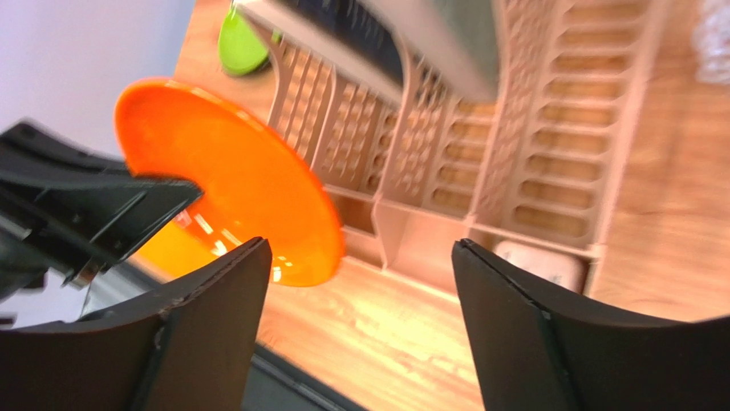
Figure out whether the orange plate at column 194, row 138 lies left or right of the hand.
Left for the orange plate at column 194, row 138.

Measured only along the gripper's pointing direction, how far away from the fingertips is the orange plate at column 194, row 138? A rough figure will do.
8 centimetres from the fingertips.

